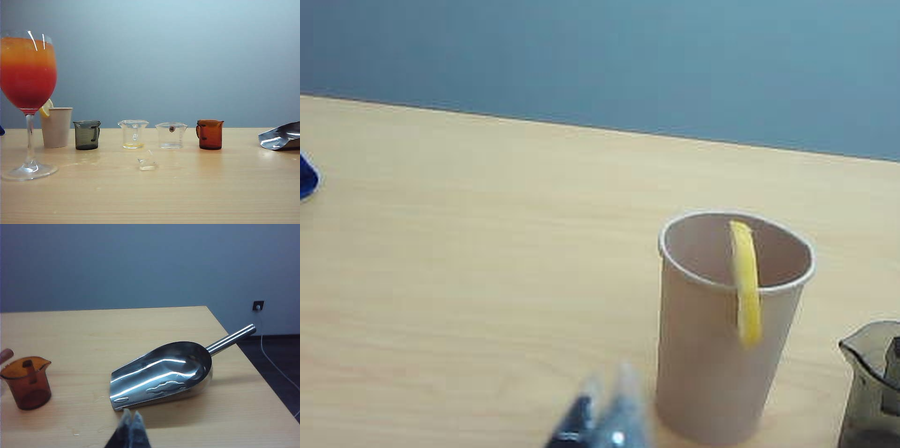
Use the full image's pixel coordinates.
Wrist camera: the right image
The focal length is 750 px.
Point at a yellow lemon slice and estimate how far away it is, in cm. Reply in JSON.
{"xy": [745, 280], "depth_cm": 31.0}
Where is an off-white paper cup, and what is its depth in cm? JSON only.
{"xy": [733, 333], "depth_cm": 33.9}
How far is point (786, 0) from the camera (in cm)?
71.4
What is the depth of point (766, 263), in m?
0.38
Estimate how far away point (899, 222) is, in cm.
62.9
